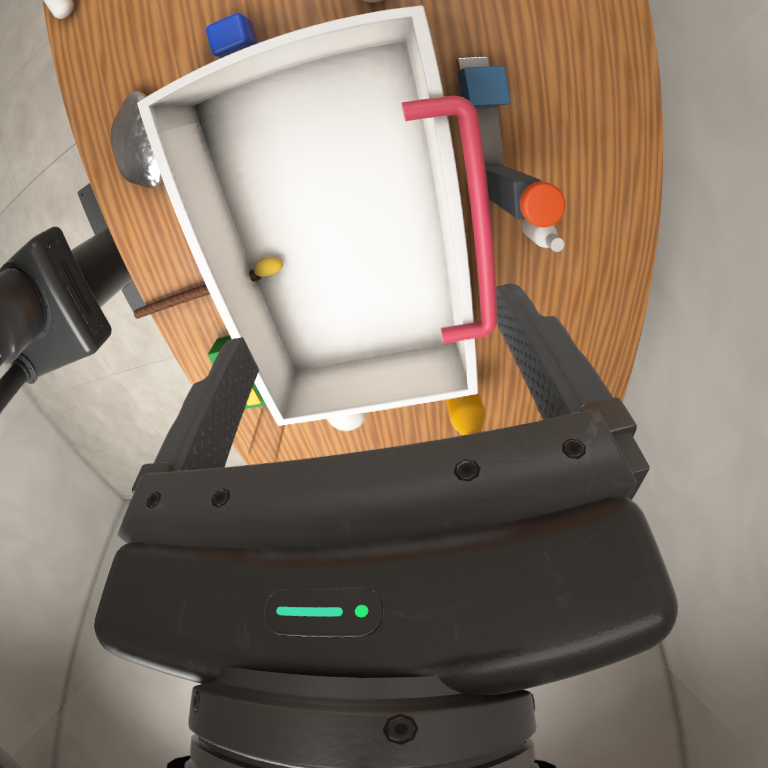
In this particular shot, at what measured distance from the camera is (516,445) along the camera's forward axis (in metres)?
0.064

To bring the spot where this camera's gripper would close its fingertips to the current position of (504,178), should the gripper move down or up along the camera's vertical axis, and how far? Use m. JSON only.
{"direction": "up", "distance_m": 0.186}

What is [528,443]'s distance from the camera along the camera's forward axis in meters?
0.064

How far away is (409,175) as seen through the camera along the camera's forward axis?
42.0 cm

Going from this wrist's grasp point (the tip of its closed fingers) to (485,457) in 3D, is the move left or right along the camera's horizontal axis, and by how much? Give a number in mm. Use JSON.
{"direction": "right", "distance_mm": 25}

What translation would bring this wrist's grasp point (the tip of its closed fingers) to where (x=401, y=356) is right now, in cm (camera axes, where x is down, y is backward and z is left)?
(-2.2, -44.1, -3.5)

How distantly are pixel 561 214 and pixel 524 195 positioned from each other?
4.1cm

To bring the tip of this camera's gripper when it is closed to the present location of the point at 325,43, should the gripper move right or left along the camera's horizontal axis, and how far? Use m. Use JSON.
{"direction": "left", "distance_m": 0.054}

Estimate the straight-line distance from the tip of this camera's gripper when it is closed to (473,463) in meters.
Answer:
0.100

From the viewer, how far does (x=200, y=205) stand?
363mm

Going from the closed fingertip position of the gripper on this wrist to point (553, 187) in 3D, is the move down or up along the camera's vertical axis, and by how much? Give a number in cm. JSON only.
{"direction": "up", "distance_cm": 15.3}

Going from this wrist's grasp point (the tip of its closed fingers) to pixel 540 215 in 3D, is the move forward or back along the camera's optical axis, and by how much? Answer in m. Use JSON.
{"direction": "forward", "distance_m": 0.133}

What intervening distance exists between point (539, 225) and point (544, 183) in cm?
4.1

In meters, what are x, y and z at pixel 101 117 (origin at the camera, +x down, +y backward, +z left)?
(-0.398, -0.316, 0.422)

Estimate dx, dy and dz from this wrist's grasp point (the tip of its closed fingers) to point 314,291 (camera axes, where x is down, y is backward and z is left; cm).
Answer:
(-11.6, -37.6, 9.8)

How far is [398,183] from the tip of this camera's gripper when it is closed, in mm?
366

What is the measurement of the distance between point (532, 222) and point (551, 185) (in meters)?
0.040

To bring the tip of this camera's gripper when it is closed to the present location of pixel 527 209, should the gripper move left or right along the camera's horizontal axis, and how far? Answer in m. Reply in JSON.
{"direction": "right", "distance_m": 0.136}

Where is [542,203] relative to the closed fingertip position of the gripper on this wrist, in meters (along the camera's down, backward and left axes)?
(-0.139, -0.125, -0.150)

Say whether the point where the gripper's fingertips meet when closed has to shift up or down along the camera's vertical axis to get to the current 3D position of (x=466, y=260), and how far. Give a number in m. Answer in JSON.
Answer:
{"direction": "up", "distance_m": 0.113}
